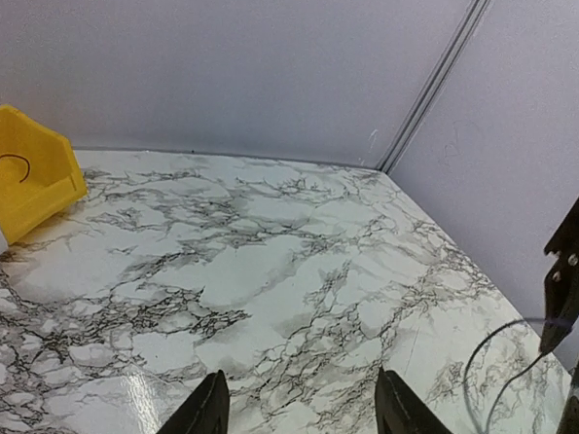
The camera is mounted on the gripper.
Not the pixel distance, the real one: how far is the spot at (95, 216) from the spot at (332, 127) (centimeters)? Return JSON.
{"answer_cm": 52.3}
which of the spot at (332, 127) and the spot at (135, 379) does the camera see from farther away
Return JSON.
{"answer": "spot at (332, 127)"}
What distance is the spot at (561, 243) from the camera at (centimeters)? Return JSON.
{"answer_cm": 17.6}
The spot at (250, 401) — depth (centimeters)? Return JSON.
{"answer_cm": 25.6}
